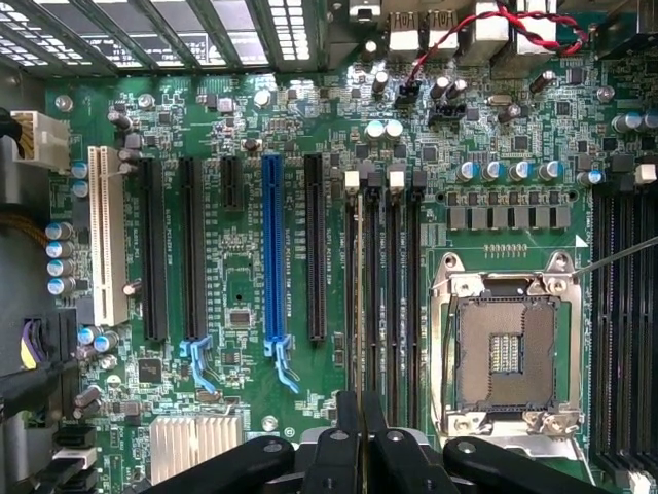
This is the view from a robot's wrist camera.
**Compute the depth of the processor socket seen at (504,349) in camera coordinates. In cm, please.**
About 20.6 centimeters from the camera.

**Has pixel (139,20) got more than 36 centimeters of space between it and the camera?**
no

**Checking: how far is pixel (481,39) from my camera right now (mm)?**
174 millimeters, roughly.

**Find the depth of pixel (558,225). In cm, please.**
Close to 19.8 centimeters.

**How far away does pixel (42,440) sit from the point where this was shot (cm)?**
Approximately 20.4 centimeters.

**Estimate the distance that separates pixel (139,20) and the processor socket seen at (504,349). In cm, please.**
My estimate is 22.1 centimeters.

